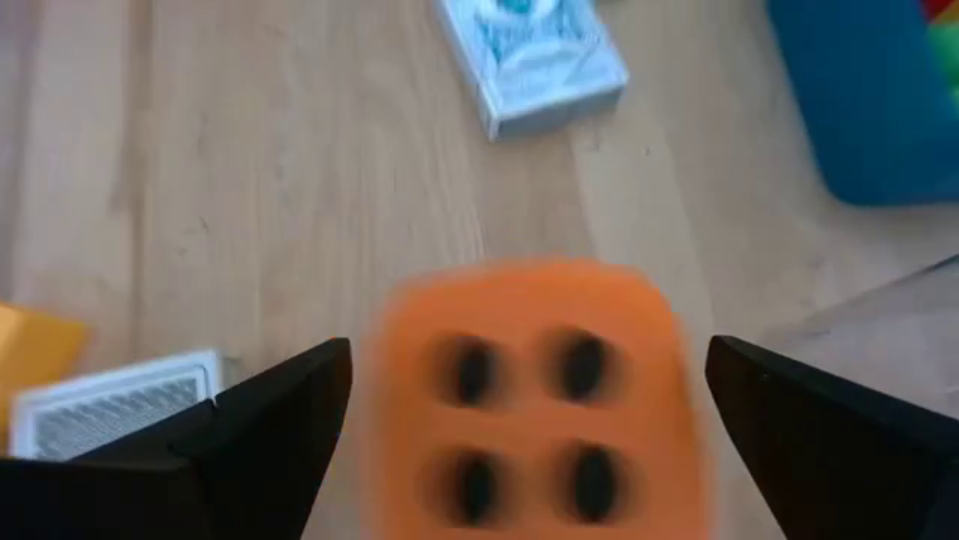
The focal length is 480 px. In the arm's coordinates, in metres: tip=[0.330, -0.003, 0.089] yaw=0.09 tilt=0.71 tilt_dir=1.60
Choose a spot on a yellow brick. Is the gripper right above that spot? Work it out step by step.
Yellow brick: pixel (41, 338)
Going straight down, the gripper lands at: (497, 394)
Offset right in the picture ≈ -0.156 m
Offset up in the picture ≈ 0.013 m
Picture right, in the arm's axes = (cos(yaw), sin(yaw)) = (cos(0.09), sin(0.09)) = (0.996, 0.090)
Picture up, in the arm's axes = (-sin(yaw), cos(yaw)) = (-0.090, 0.996)
Move = offset right * picture right + offset up * picture up = -0.156 * (0.996, 0.090) + 0.013 * (-0.090, 0.996) = (-0.157, -0.001) m
Target = tip + move = (0.330, -0.003) + (-0.157, -0.001) = (0.173, -0.004) m
Distance to move = sqrt((-0.157)^2 + (-0.001)^2) = 0.157 m
Lined up (within 0.02 m)? 0.157 >= 0.02, so no
